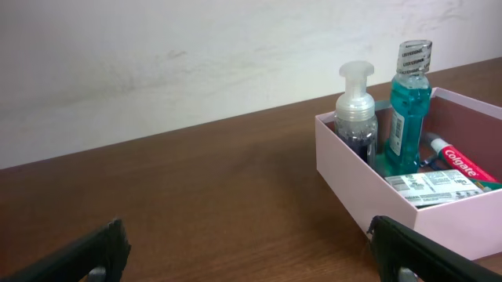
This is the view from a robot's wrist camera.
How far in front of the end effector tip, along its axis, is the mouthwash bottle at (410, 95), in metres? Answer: 0.215 m
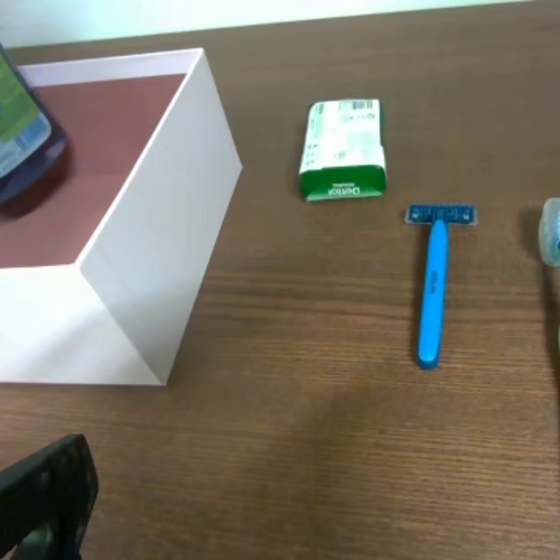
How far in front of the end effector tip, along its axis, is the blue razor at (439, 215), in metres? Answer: 0.228 m
